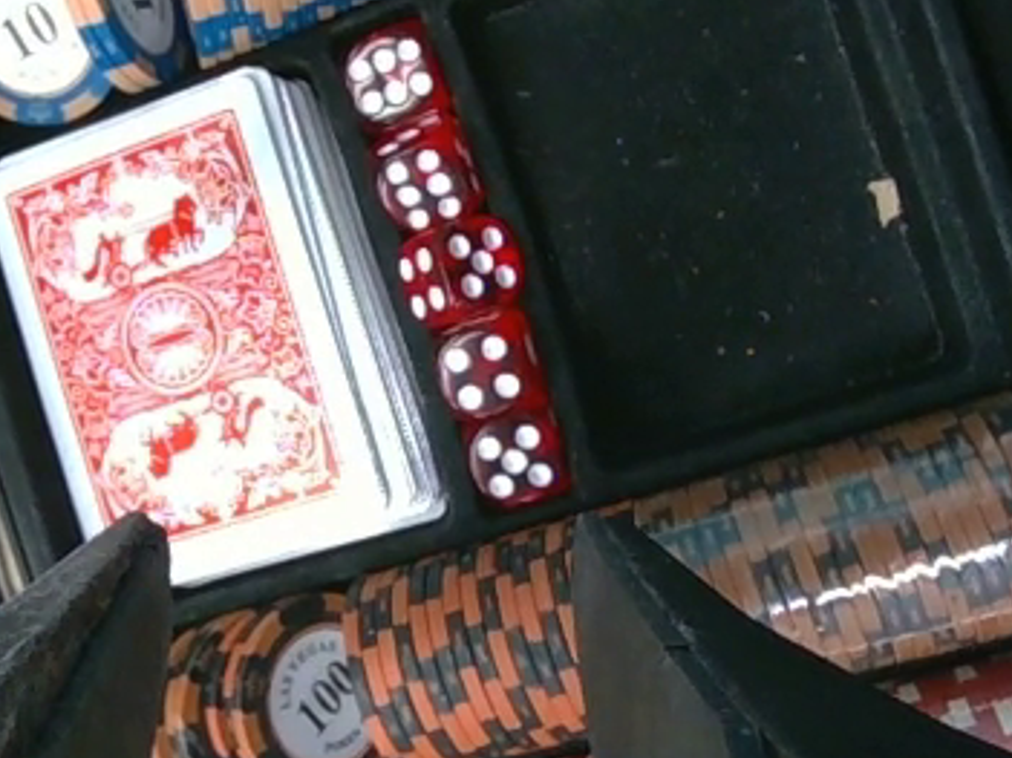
Query: Teleop here, how wide is the red dice at (431, 191) so I can set the jaws?
A) 3 cm B) 2 cm
Result: B)
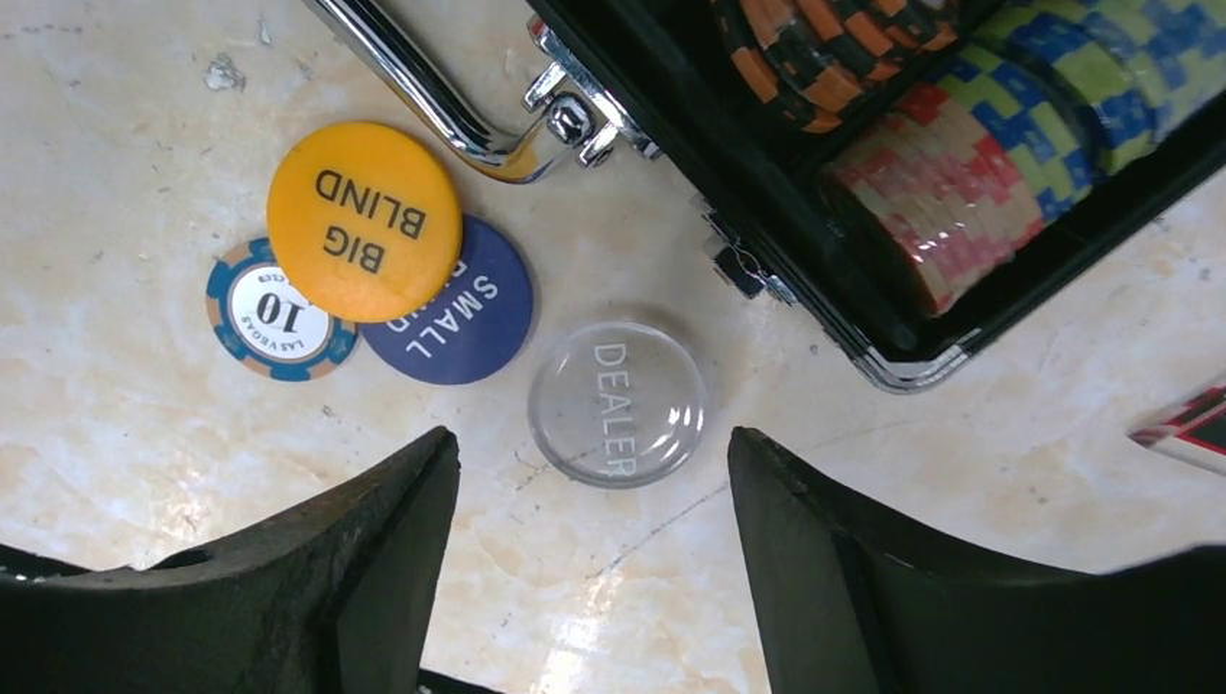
Query: Teleop here, how wide is the yellow dealer button so I can set the jaws?
A) 5 cm B) 9 cm C) 3 cm
Result: A)
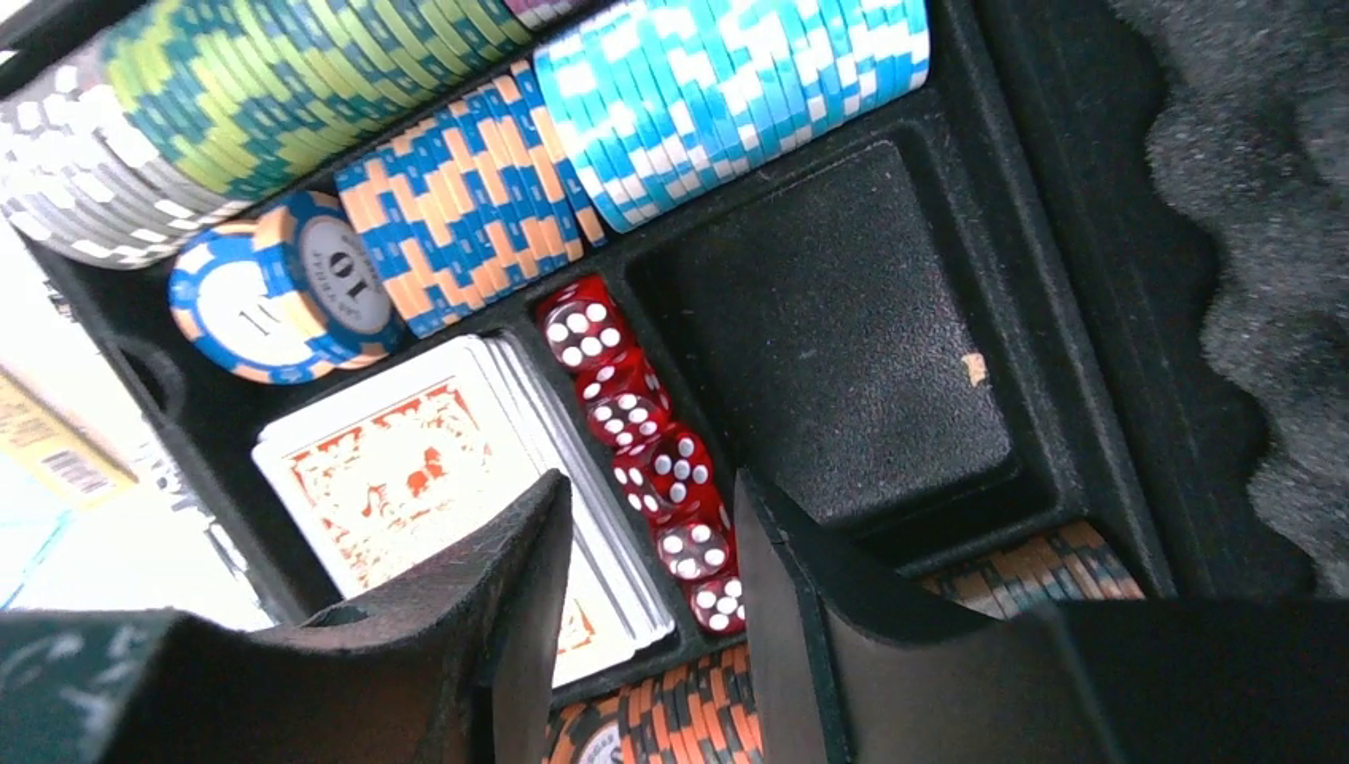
Query: Teleop here, how wide is the dice at (583, 325) so I can set the jaws? In centimeters, please. No need to be exact.
Result: 2 cm
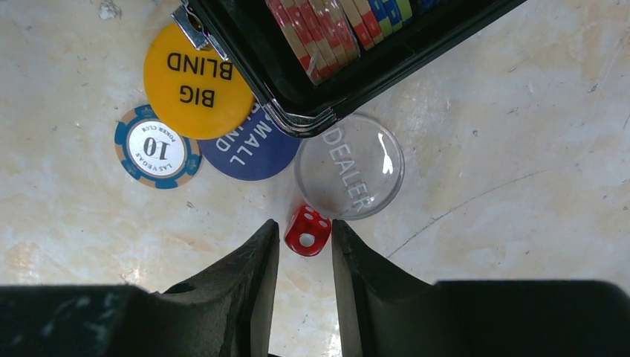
Query: Teleop here, how wide is the chip at (158, 154) so I can set the jaws?
A) 7 cm B) 4 cm
Result: B)
